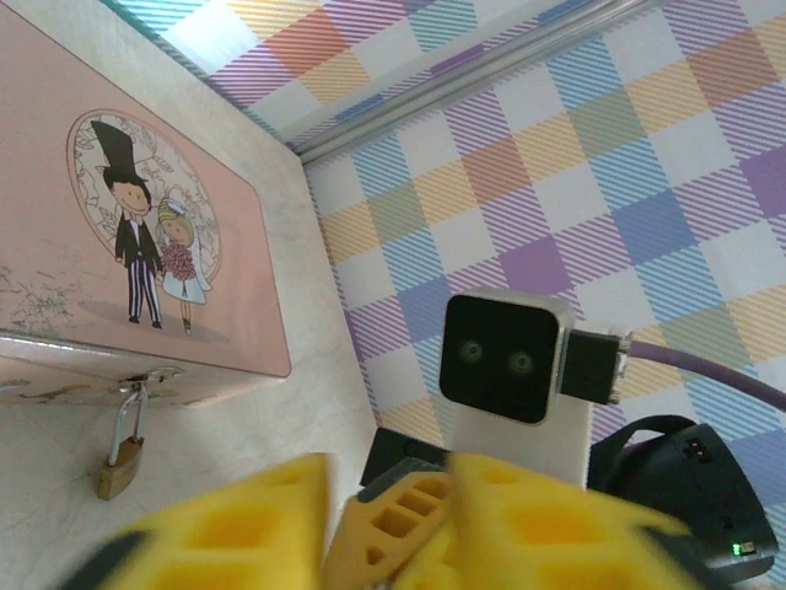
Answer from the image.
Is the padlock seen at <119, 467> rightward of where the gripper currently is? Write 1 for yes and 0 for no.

0

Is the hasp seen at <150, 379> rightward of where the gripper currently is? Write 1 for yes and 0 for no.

0

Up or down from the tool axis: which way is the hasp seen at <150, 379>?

down

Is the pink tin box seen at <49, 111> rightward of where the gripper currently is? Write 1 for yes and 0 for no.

0

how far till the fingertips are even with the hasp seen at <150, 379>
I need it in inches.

5.8 in

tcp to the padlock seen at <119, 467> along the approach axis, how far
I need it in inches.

5.4 in

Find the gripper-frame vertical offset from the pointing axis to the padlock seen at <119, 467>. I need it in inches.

5.4 in down

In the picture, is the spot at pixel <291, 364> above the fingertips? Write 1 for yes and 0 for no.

1

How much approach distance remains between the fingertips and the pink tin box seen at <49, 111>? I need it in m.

0.188 m

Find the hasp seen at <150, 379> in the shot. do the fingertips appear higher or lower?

lower

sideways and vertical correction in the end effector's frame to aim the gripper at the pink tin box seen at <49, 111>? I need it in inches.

6.7 in to the left; 2.0 in up

